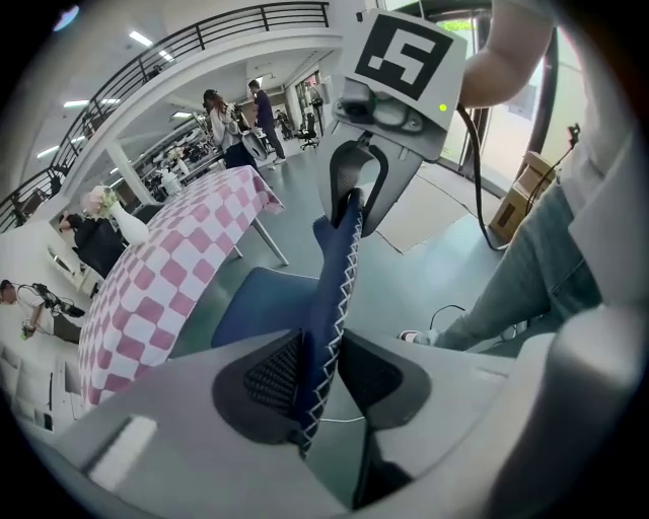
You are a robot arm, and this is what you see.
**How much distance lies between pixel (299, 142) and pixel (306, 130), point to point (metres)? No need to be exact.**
0.5 m

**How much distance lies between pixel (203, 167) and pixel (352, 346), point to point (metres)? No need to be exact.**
2.4 m

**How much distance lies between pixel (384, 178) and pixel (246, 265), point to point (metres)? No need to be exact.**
1.3 m

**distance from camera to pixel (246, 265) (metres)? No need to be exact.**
1.2 m

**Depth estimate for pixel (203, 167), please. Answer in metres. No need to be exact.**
1.5 m

